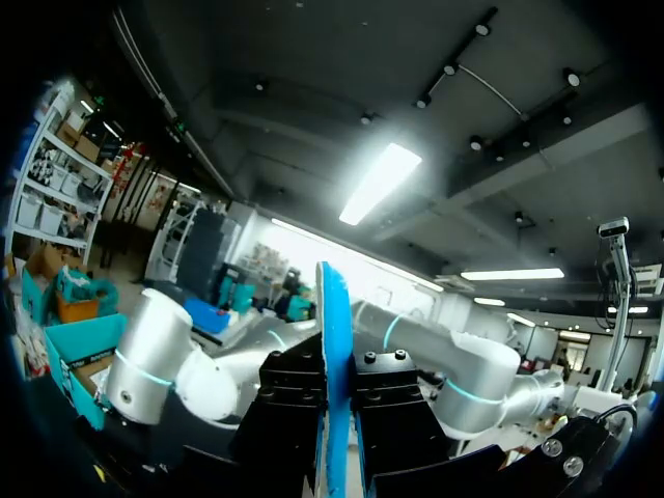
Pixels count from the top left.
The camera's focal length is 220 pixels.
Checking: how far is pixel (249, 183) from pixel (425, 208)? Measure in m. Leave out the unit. 3.55
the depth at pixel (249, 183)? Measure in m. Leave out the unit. 4.26
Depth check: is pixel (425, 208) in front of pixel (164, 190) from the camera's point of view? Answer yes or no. Yes
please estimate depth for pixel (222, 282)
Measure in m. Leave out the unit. 2.18
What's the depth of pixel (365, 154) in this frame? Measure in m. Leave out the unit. 2.56
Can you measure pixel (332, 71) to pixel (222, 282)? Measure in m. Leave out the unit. 2.48
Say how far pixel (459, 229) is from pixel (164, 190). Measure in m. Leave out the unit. 5.95
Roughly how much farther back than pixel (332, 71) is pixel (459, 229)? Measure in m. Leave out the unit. 1.61
